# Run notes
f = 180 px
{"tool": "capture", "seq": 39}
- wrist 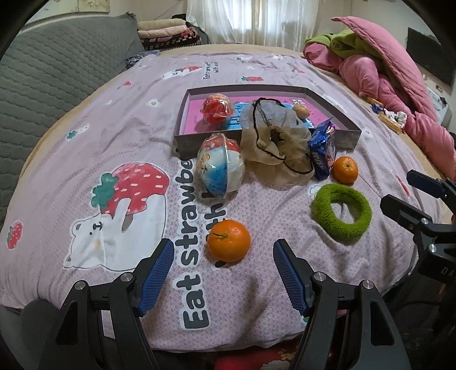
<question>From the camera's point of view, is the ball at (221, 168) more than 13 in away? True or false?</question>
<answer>false</answer>
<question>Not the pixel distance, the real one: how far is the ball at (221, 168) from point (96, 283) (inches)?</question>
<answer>~7.3 in</answer>
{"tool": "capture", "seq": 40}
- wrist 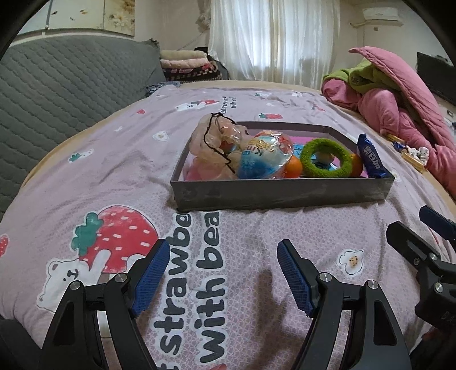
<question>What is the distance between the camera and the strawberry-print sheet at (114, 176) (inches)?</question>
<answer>~9.7 in</answer>
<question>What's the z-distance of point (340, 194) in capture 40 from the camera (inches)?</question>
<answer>~6.9 in</answer>
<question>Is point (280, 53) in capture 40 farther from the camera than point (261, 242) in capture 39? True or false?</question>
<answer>true</answer>
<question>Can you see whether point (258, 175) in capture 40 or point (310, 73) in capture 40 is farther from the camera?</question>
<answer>point (310, 73) in capture 40</answer>
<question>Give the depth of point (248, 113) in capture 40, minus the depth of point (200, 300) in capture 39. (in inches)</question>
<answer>13.7 in</answer>
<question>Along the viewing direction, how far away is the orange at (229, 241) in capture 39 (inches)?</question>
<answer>~5.6 in</answer>
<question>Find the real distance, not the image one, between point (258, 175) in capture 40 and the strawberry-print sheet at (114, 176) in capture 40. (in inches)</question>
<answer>~9.0 in</answer>
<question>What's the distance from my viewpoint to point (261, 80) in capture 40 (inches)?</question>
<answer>~90.3 in</answer>
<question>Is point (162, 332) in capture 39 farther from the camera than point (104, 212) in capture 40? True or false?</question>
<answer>false</answer>
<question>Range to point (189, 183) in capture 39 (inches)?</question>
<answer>~8.1 in</answer>
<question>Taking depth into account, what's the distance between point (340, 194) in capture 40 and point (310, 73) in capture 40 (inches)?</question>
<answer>~121.0 in</answer>
